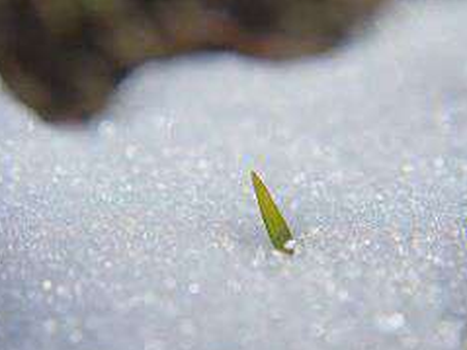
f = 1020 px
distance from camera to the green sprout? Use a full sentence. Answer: The estimated depth of the green sprout from the camera is 5.9 inches.
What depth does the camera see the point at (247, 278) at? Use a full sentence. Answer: Measured from the camera, the point at (247, 278) is 5.7 inches away.
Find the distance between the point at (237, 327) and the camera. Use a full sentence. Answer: In this image, the depth of the point at (237, 327) is roughly 5.4 inches.
